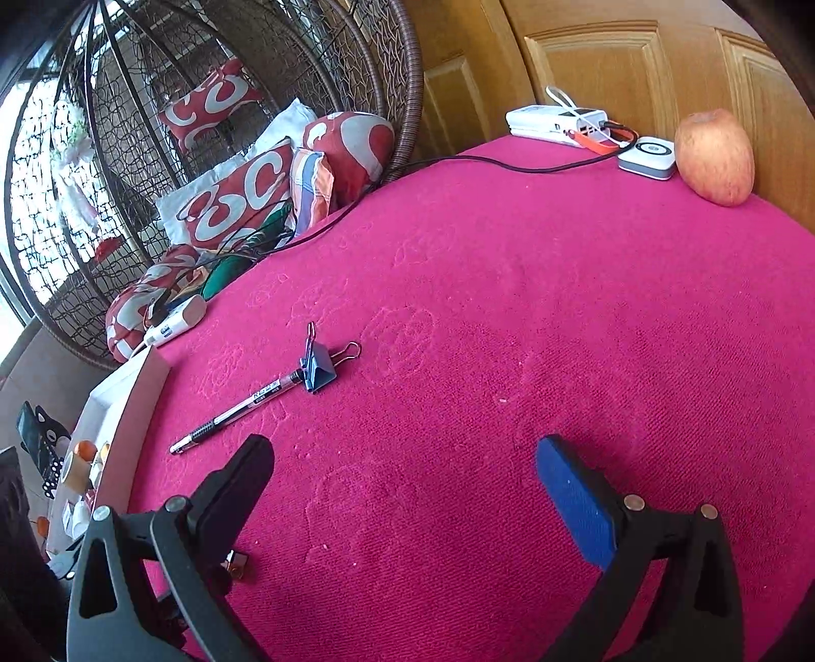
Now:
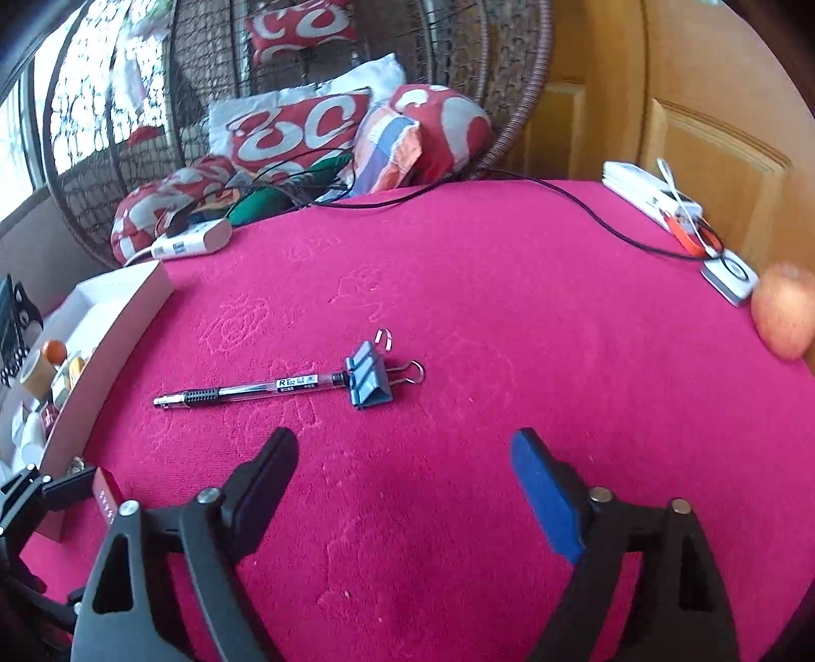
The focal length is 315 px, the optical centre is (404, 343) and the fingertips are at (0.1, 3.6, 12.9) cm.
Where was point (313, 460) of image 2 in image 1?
[287, 445]
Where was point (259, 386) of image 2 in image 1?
[241, 405]
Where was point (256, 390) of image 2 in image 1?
[239, 409]
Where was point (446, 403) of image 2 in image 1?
[380, 364]
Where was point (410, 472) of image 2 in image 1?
[359, 428]
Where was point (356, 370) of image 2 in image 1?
[306, 364]
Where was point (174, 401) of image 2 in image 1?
[185, 443]
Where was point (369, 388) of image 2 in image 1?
[314, 371]
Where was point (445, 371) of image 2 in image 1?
[377, 339]
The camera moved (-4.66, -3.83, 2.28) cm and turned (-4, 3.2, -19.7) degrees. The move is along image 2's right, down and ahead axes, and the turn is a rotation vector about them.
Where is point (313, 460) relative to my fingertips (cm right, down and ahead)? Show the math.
Match in image 1: (287, 445)
Lens distortion: small
Without the rotation = (287, 445) rotated by (4, -3.2, 19.7) degrees = (244, 375)
Shift in y = 375 − 460 = -85 px
Pixels from centre = 375 − 343 = 32 px
Depth = (focal length × move down − pixels from centre × move ahead) ÷ shift = (315 × (-3.83) − 32 × 2.28) ÷ (-85) = (-1206.45 − 72.96) ÷ (-85) = -1279.41 ÷ (-85) = 15.1 cm
Right of the camera ≈ -4.7 cm
Down from the camera ≈ 6.0 cm
From the fingertips = (right, down, depth) − fingertips = (-4.7, 6.0, 15.1) − (0.1, 3.6, 12.9) = (-4.8, 2.4, 2.2) cm
Between the fingers? no
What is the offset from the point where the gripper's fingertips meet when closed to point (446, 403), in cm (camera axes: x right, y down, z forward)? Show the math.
Match in image 1: (380, 364)
Lens distortion: small
Without the rotation = (380, 364) rotated by (4, -3.2, 19.7) degrees = (361, 330)
Shift in x = 361 − 446 = -85 px
Pixels from centre = 361 − 404 = -43 px
Depth = (focal length × move right − pixels from centre × move ahead) ÷ shift = (315 × (-4.66) − (-43) × 2.28) ÷ (-85) = (-1467.9 − (-98.04)) ÷ (-85) = -1369.86 ÷ (-85) = 16.1 cm
Right of the camera = (x − centre x) × depth ÷ focal length = (446 − 404) × 16.1 ÷ 315 = 2.1 cm
Down from the camera = (y − centre y) × depth ÷ focal length = (403 − 343) × 16.1 ÷ 315 = 3.1 cm
From the fingertips = (right, down, depth) − fingertips = (2.1, 3.1, 16.1) − (0.1, 3.6, 12.9) = (2.0, -0.5, 3.2) cm
Between the fingers? no
